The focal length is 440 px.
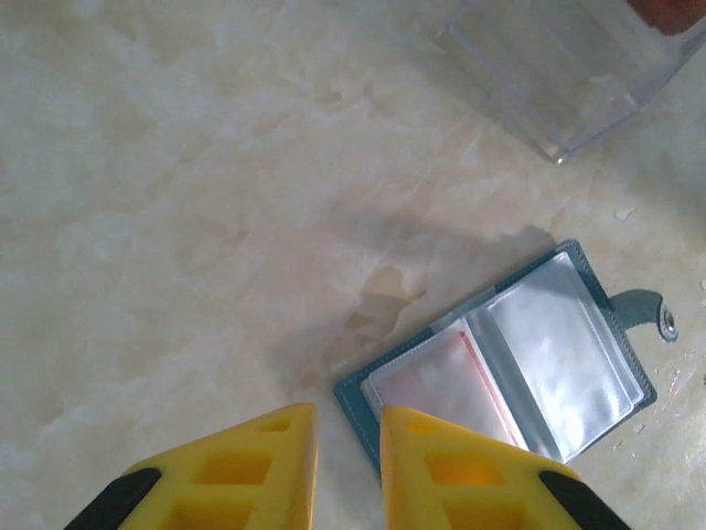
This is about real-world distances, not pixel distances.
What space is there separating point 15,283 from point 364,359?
0.524 ft

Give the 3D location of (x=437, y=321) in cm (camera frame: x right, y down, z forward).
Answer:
(4.7, 2.7, 22.5)

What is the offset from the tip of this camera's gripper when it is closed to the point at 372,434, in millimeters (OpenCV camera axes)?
(12, 46, 116)

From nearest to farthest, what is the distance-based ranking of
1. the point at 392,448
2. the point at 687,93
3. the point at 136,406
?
the point at 392,448 → the point at 136,406 → the point at 687,93

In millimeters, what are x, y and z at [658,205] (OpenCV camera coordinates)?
(192, -39, 264)

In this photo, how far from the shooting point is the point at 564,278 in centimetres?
23.6

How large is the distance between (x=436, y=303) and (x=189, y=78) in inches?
6.55

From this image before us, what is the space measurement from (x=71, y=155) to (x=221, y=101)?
0.073 meters

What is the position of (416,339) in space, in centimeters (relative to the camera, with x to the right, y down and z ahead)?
(3.6, 3.6, 21.9)

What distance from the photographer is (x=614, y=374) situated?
239 mm

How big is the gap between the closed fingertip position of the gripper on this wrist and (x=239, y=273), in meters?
0.128

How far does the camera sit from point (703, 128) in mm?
278

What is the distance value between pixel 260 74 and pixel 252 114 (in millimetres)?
22

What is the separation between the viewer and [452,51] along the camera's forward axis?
24.3cm

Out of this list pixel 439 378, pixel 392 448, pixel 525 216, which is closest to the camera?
pixel 392 448

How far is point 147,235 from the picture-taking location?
0.199 meters

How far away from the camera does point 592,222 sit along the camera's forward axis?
0.253 m

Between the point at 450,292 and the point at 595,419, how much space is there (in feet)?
0.350

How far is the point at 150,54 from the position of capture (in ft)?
0.680

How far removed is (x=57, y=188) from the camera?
0.193m

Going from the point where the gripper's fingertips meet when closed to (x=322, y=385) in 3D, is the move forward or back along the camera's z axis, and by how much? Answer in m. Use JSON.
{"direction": "forward", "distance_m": 0.116}

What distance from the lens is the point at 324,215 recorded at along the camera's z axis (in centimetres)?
21.8

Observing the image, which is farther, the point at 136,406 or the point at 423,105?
the point at 423,105

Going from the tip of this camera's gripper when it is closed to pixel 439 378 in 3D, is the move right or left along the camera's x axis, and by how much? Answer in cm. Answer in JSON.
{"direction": "right", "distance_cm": 4.6}

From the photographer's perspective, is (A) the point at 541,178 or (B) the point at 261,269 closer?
(B) the point at 261,269

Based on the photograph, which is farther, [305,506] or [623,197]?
[623,197]

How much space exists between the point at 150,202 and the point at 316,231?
7.8 cm
